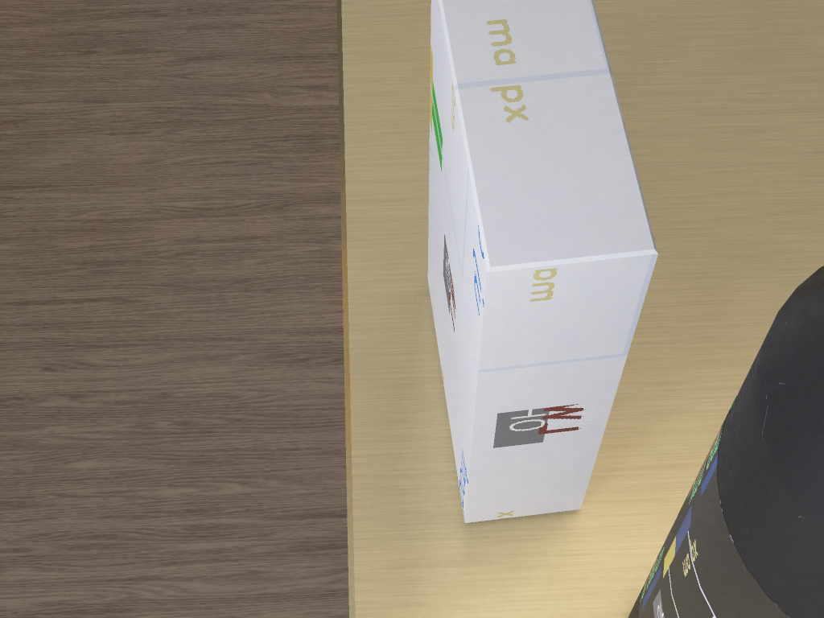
(1) In this picture, how far from the camera is the spot at pixel 534,532 (centimeters)? Roughly is fine.
Solution: 42 cm
(2) quick check: the box @ 530,247 or the spot at pixel 781,450 closer to cam?
Solution: The spot at pixel 781,450
(3) How far back from the lens is the spot at pixel 554,274 (centimeters)? Roughly is fine.
Solution: 29 cm
